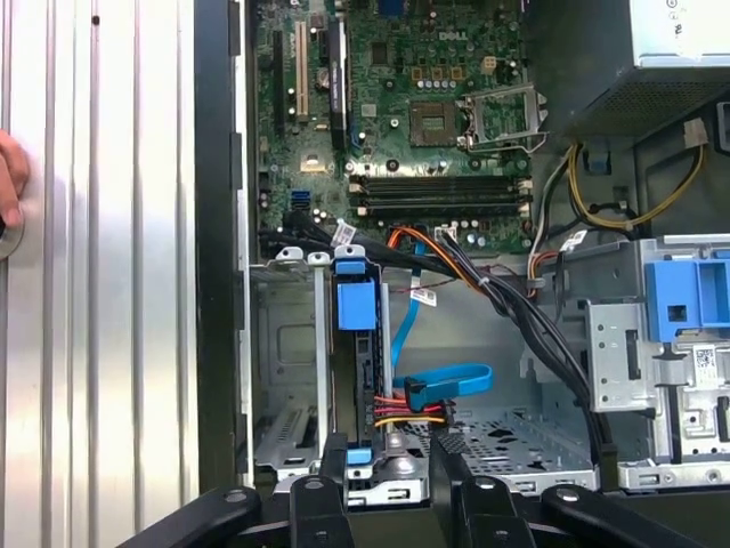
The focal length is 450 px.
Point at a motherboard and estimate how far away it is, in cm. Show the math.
Position in the image: (399, 105)
Edges: (258, 127), (535, 127)
Size in pixels = 535 − 258 = 277 px
True size ≈ 24.4 cm
Distance from the camera = focal length × true size ÷ size in pixels = 450 × 24.4 ÷ 277 = 39.6 cm
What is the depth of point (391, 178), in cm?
39.9
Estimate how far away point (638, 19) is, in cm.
27.2
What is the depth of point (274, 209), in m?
0.396
